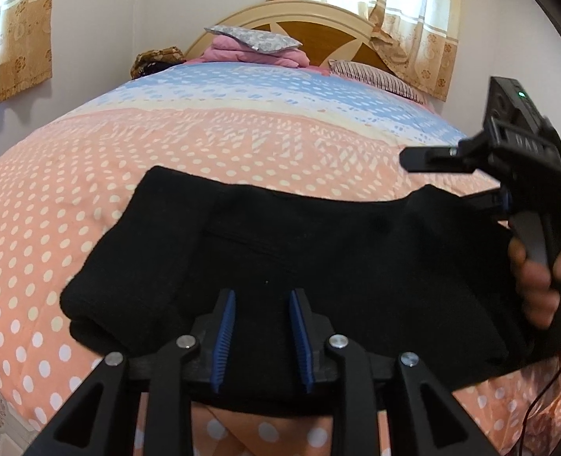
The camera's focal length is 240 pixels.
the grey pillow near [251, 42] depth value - 94 cm
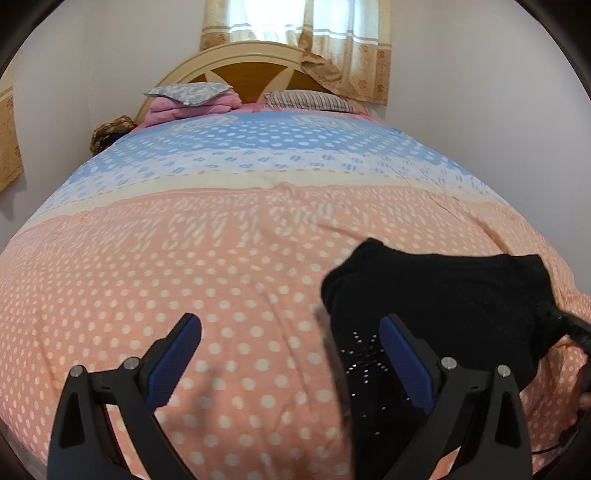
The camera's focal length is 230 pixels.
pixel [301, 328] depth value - 17 cm
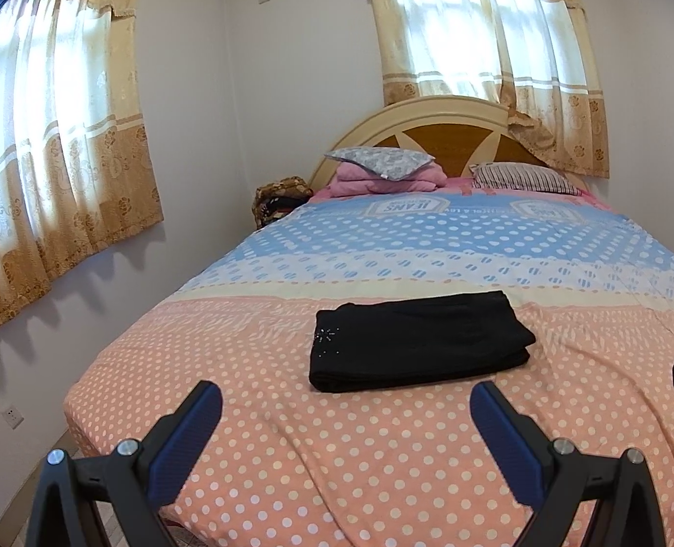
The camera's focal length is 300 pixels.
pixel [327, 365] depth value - 33 cm
